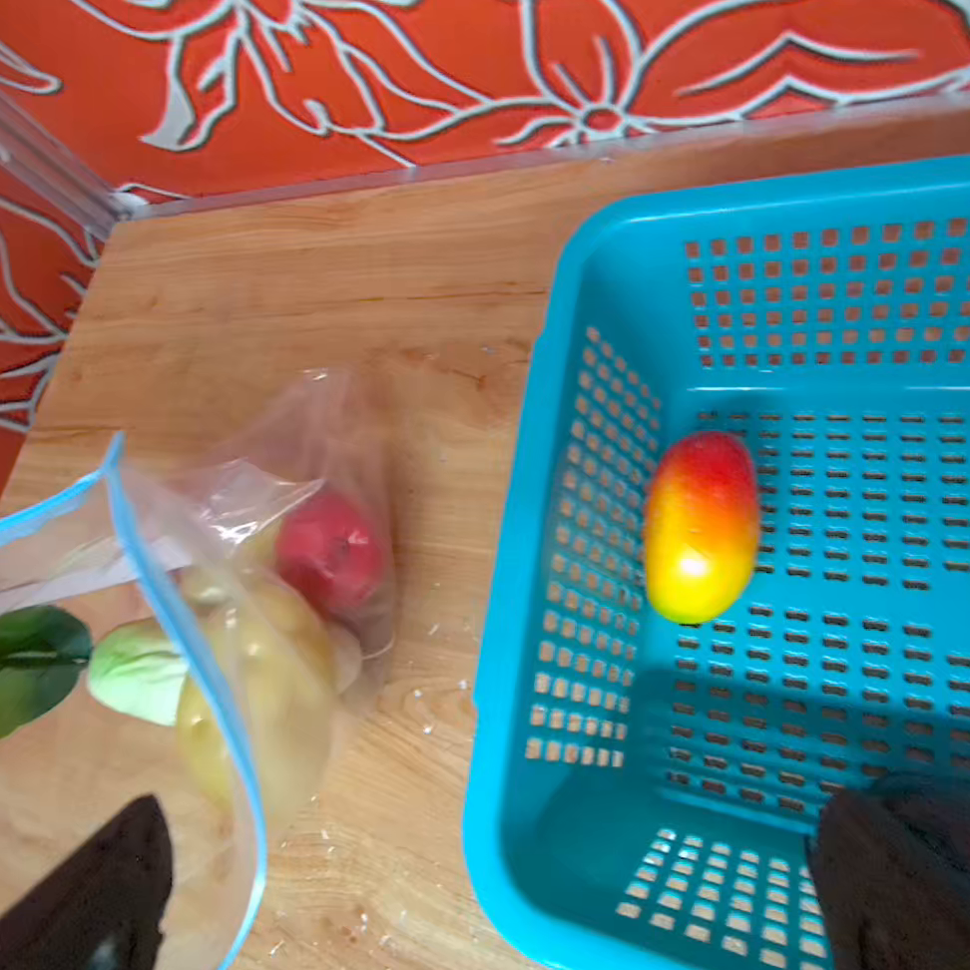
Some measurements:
How far must I translate sideways so my jaws align with the red-yellow oval toy mango located at <702, 498>?
(A) left: 91mm
(B) right: 91mm
B

Which direction and how far sideways to align the fingertips with the food located at <329, 552>?
(A) left: 81mm
(B) right: 81mm
A

